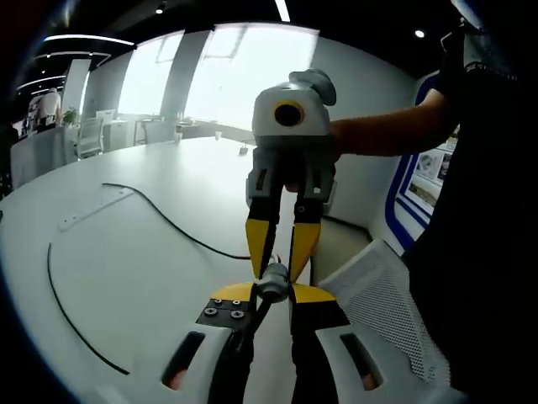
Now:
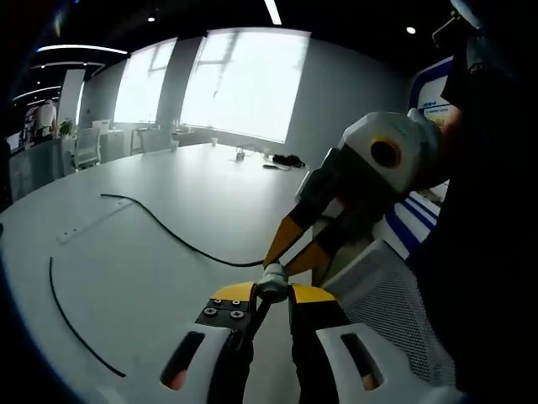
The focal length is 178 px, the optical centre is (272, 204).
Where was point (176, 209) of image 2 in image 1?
[178, 200]
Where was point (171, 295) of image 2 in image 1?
[169, 285]
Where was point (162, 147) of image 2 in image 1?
[165, 139]
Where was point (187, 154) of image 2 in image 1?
[191, 146]
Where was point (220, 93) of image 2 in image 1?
[226, 88]
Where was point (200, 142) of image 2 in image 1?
[204, 135]
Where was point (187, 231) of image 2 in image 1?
[188, 222]
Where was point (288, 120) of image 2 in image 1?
hidden
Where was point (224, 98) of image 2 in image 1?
[230, 92]
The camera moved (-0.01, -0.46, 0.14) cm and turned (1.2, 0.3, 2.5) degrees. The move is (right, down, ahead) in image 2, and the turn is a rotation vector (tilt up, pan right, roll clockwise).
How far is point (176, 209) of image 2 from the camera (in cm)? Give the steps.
Same point in image 1: (178, 200)
Lens distortion: too large to triangulate
Depth ~ 49.7 cm
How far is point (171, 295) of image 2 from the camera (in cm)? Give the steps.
Same point in image 1: (169, 285)
Lens distortion: too large to triangulate
Depth ~ 24.1 cm
